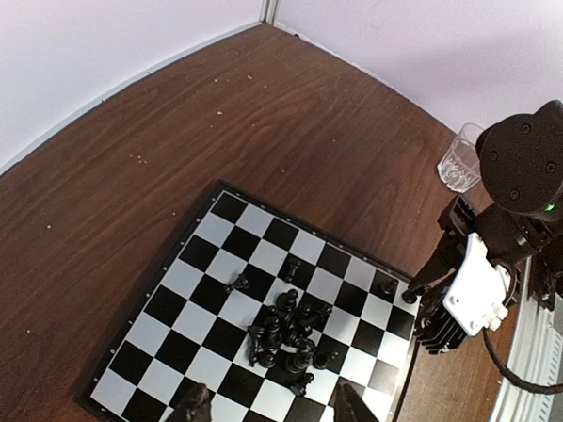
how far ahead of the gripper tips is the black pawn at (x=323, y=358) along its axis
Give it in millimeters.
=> 141 mm
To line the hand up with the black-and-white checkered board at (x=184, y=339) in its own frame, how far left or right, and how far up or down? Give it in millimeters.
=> Left: 80 mm, down: 110 mm
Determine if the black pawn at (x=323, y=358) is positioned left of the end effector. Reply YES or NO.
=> NO
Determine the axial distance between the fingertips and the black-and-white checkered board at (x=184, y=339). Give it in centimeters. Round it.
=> 14 cm
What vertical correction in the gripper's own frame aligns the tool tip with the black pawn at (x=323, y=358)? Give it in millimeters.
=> Down: 129 mm
